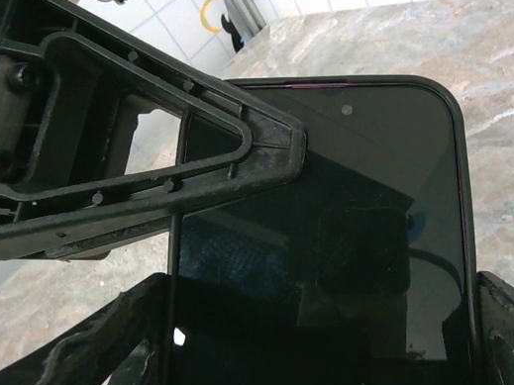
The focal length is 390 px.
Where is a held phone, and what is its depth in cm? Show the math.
Location: (320, 242)
Opposite edges: (174, 233), (472, 233)
Span in the image = 472 - 174 = 298 px
Actual span ≈ 7.3 cm
Depth = focal length · actual span / span in the image = 390 · 7.3 / 298 = 9.6 cm
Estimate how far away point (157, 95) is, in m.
0.111
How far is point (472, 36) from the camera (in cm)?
41.5
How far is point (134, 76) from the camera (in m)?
0.095
